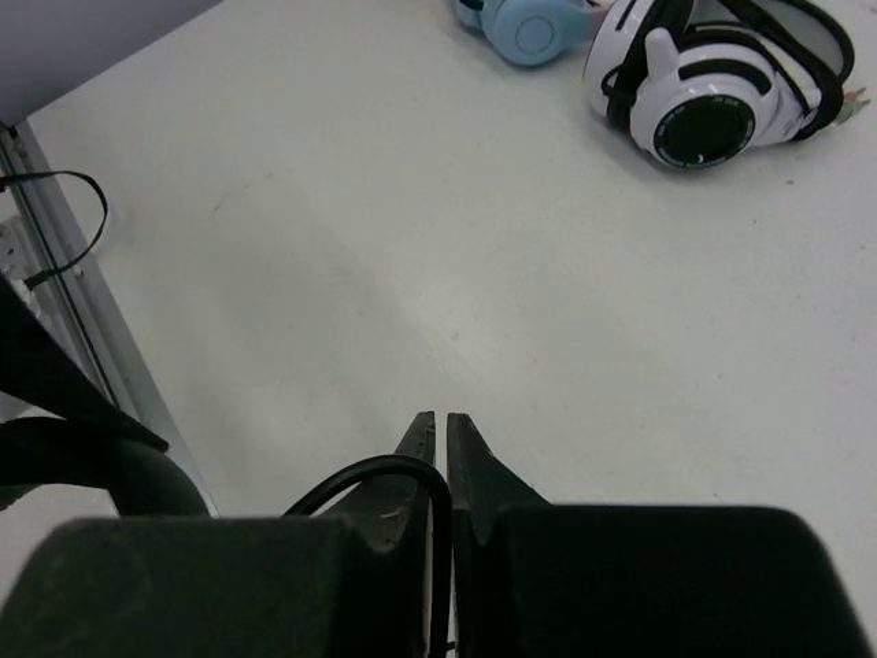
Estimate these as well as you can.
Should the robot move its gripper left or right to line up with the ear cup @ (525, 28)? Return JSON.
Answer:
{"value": "right"}
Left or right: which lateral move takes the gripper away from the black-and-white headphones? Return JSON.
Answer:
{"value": "left"}
